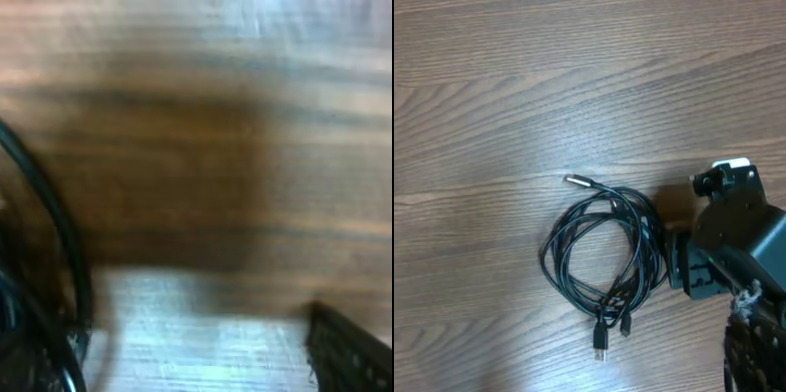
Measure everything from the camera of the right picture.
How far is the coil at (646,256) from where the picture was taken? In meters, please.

Roughly 0.44 meters.

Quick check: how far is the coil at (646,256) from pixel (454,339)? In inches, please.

Roughly 10 inches.

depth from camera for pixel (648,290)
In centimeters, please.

Roughly 44 centimeters.

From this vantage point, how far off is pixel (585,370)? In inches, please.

Roughly 17 inches.

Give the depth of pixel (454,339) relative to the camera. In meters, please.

Roughly 0.41 meters.

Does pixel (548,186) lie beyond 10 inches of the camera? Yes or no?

Yes.

